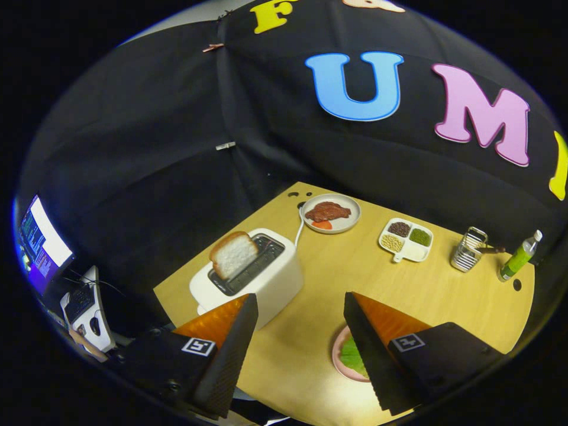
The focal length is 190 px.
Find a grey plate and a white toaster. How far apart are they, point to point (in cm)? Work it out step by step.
Grey plate: pixel (347, 222), depth: about 60.7 cm
White toaster: pixel (273, 277), depth: about 30.3 cm
Gap across the image: about 21.7 cm
Depth gap = 60.7 - 30.3 = 30.4 cm
Total distance = sqrt(gap across the image^2 + depth gap^2) = sqrt(21.7^2 + 30.4^2) = 37.4 cm
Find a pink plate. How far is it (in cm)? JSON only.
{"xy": [337, 362], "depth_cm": 26.2}
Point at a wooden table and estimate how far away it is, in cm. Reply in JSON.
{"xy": [450, 296], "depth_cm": 34.2}
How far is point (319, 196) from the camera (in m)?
0.701
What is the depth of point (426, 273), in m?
0.414
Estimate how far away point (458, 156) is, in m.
0.404
